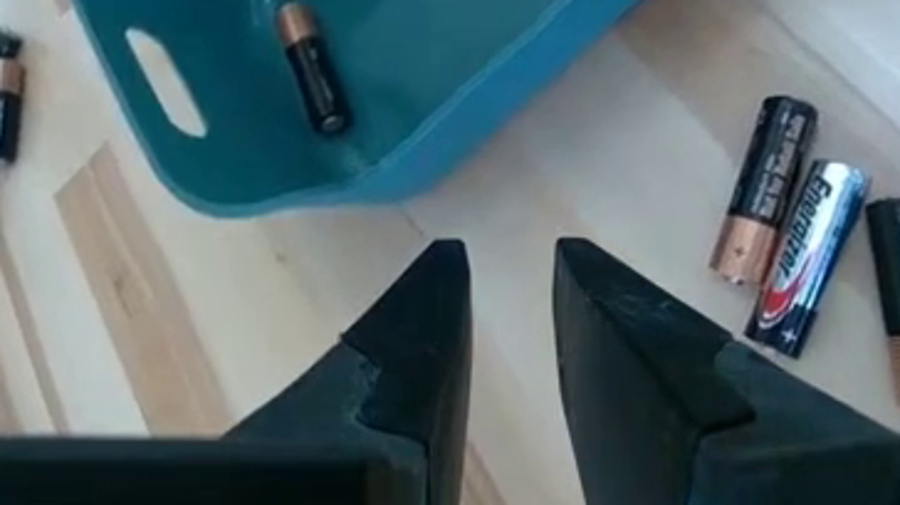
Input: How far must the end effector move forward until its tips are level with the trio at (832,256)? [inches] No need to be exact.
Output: Approx. 3 inches.
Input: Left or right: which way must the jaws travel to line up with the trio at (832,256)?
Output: Right for the trio at (832,256).
